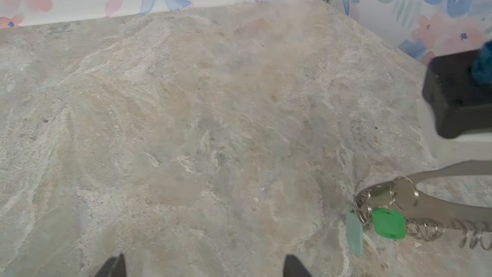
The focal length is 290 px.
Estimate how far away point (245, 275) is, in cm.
26.2
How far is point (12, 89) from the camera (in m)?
0.390
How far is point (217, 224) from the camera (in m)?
0.294
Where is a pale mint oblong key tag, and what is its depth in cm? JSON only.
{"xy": [353, 225], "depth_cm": 31.2}
